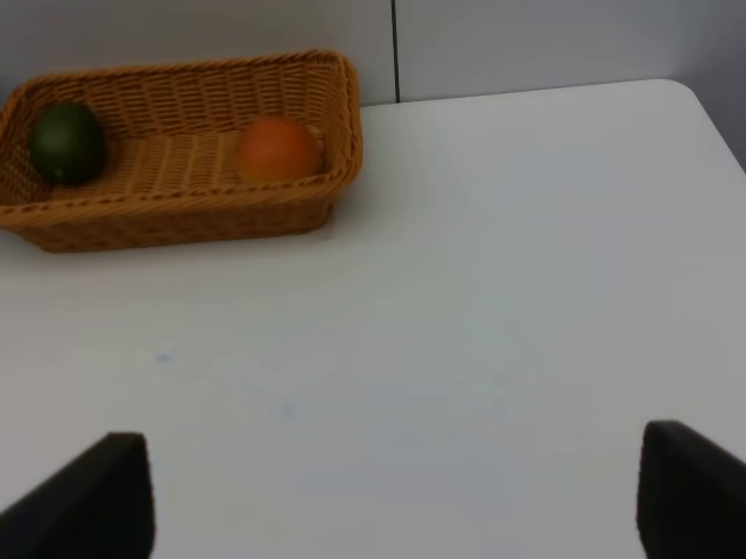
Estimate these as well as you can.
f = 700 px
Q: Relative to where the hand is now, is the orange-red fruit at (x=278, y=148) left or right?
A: The answer is left.
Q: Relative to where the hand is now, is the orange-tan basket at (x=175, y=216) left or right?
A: The answer is left.
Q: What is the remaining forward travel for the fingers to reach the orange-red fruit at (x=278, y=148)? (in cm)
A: The orange-red fruit at (x=278, y=148): 44.1 cm.
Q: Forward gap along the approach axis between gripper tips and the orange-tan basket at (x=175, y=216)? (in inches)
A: Close to 15.2 in.
